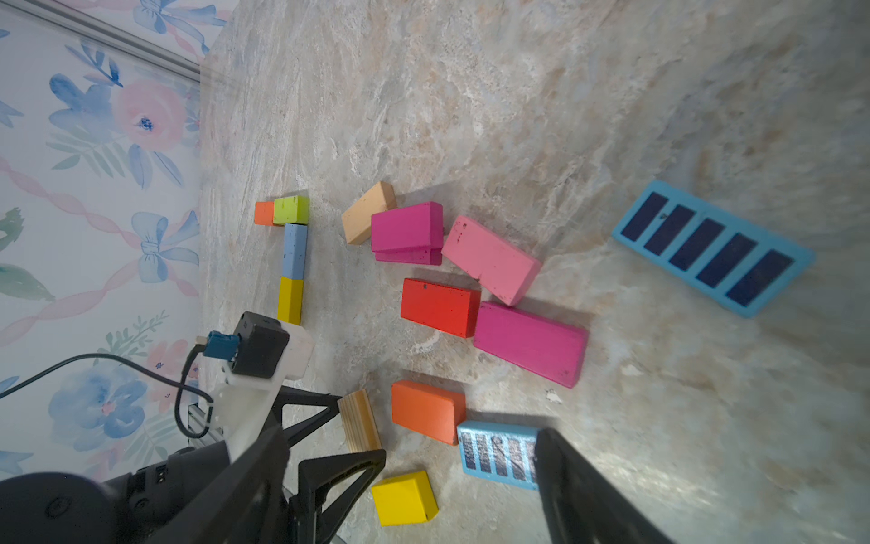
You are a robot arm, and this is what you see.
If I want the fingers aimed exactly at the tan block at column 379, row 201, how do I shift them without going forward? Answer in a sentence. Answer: Slide 34 millimeters left and 22 millimeters up.
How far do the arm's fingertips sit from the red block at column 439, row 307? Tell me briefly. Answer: 127 millimeters, roughly.
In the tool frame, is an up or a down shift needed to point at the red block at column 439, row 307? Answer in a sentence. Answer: To aim directly at the red block at column 439, row 307, the end effector must shift, in its own frame, down.
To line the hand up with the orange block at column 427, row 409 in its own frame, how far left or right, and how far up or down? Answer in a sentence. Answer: The gripper should go 7 millimeters right and 96 millimeters down.
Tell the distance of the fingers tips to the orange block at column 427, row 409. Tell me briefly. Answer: Roughly 136 millimeters.
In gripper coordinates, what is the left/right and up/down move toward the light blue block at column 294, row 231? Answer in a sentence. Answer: It's 145 millimeters left and 32 millimeters down.
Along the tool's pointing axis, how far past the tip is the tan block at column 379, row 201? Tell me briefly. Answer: About 198 millimeters.
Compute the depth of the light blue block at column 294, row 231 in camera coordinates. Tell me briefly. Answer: Close to 357 millimeters.
